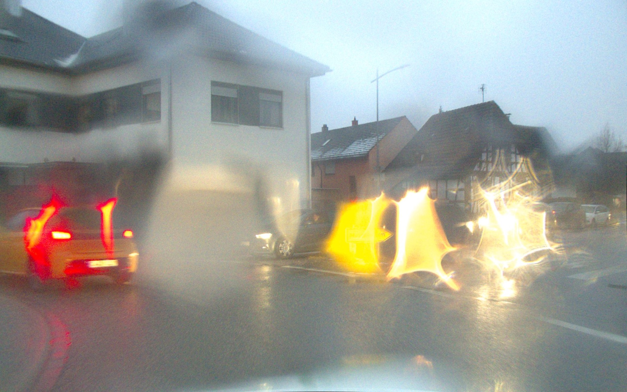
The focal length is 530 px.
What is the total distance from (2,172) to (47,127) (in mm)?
2980

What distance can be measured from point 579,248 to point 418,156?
24.4m

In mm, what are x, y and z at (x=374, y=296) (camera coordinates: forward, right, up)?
(8779, 923, -1646)

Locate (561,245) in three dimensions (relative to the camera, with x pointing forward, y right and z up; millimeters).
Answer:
(19969, 9200, -1912)

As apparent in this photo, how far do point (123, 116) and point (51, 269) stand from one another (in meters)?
16.5

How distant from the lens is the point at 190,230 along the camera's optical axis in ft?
71.4

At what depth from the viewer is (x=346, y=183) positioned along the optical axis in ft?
165

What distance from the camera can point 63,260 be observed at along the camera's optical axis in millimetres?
8710

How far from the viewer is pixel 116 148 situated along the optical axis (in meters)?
23.9

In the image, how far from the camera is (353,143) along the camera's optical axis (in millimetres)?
52190

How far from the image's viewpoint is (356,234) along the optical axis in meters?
13.1

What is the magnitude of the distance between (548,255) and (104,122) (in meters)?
19.9

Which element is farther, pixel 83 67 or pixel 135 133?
pixel 83 67

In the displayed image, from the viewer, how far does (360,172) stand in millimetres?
48829

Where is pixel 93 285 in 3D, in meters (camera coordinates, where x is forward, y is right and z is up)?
(8.94, -3.81, -1.49)

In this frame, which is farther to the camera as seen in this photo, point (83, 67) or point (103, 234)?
point (83, 67)

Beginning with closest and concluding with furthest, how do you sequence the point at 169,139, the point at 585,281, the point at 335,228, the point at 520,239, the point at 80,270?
the point at 80,270 → the point at 585,281 → the point at 335,228 → the point at 520,239 → the point at 169,139

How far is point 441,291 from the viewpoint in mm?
9329

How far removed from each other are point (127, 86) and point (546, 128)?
1796 inches

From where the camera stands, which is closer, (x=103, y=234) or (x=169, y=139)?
(x=103, y=234)

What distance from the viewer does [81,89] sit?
25.7 meters

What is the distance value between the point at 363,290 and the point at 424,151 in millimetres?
34698

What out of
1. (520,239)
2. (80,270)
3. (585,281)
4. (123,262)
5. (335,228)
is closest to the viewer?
(80,270)
